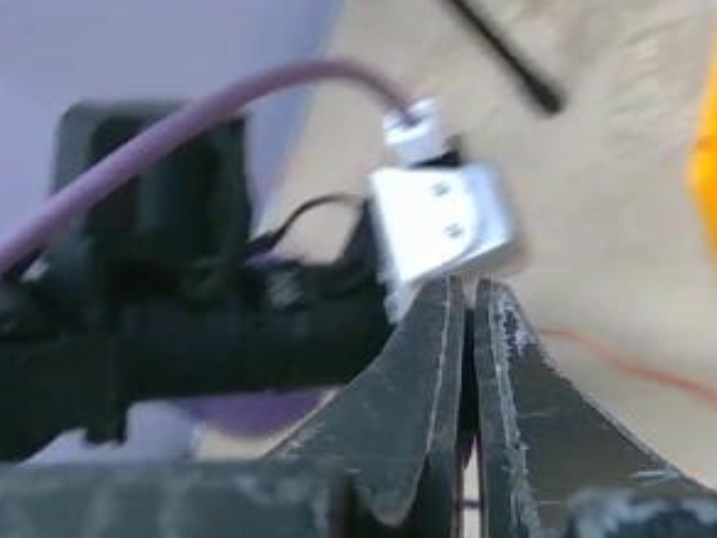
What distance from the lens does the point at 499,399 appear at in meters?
0.10

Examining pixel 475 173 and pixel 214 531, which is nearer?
pixel 214 531

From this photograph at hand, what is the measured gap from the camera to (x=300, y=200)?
2.416 feet

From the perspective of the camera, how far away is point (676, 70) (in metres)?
0.51

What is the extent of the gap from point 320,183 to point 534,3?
213 mm

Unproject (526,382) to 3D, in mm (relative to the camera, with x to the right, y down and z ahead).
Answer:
(17, 12, 100)

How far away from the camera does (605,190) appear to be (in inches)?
20.47

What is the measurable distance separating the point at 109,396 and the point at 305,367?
76mm

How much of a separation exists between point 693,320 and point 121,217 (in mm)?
268

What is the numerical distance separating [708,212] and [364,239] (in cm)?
14.5

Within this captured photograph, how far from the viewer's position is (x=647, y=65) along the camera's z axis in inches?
20.61

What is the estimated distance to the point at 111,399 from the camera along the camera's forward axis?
0.37 meters

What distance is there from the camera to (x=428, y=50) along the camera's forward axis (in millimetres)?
677

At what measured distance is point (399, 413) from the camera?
3.63 inches

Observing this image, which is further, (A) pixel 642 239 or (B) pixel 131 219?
(A) pixel 642 239

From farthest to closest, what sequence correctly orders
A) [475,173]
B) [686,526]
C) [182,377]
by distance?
1. [182,377]
2. [475,173]
3. [686,526]

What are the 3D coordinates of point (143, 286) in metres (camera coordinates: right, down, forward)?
(-0.079, 0.006, 0.378)

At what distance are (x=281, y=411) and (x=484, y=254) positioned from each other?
12.77 inches

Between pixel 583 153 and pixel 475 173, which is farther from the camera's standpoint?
pixel 583 153

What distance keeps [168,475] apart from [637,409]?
1.503 feet

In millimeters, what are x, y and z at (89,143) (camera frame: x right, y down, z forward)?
(-96, -46, 359)

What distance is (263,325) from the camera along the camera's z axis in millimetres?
394

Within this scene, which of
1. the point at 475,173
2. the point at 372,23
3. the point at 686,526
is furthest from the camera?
the point at 372,23
